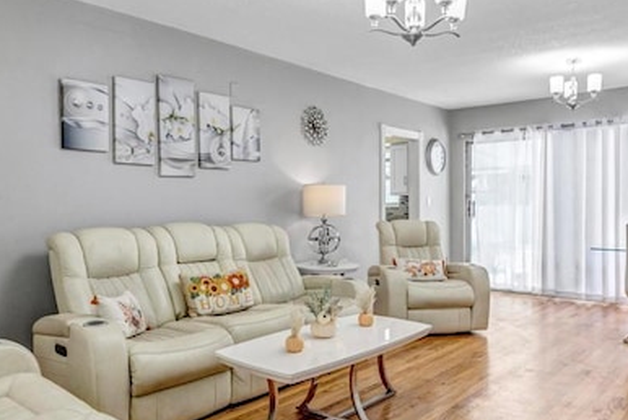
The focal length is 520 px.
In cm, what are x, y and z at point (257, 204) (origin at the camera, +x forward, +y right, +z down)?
(460, -49, -5)

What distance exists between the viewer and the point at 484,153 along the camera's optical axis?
7036 mm

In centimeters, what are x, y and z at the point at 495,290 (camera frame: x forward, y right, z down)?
(685, 242, 108)

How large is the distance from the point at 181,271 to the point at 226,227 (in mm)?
603

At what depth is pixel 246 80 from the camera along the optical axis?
14.8ft

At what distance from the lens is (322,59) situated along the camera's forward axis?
477 centimetres

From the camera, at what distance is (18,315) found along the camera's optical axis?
3.17 m

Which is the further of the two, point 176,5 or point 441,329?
point 441,329

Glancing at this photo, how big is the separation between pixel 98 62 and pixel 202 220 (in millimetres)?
1356

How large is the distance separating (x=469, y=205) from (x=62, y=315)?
5590 millimetres

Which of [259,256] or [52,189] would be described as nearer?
[52,189]

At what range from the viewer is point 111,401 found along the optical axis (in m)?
2.51

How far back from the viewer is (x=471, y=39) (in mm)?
4160

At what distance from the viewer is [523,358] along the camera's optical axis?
12.7ft

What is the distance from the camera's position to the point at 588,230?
6.08m

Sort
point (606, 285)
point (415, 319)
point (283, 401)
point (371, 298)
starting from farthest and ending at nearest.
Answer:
point (606, 285) > point (415, 319) > point (371, 298) > point (283, 401)

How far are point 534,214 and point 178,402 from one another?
5.27m

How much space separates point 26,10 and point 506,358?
400cm

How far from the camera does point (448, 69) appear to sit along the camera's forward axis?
5073 millimetres

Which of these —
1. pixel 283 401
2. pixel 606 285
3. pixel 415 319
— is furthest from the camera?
pixel 606 285

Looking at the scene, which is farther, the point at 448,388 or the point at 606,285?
the point at 606,285

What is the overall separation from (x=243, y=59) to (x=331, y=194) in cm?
138

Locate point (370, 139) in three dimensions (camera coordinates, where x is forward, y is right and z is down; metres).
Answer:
(5.87, 0.64, -0.79)
